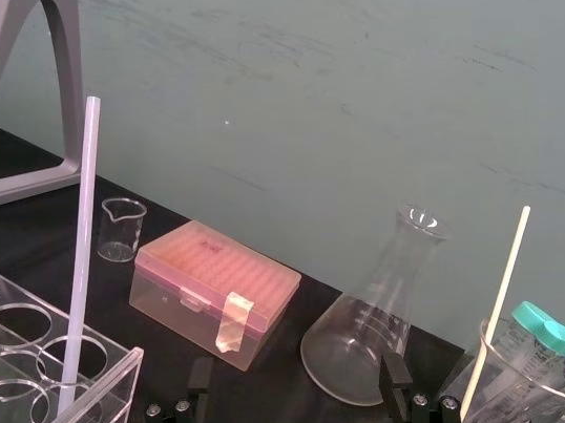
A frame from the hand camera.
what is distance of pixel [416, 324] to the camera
approx. 73.1 centimeters
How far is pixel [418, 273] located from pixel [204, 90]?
approx. 54.8 centimeters
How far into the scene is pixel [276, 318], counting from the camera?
approx. 32.9 centimeters
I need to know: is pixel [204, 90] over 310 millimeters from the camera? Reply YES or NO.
YES
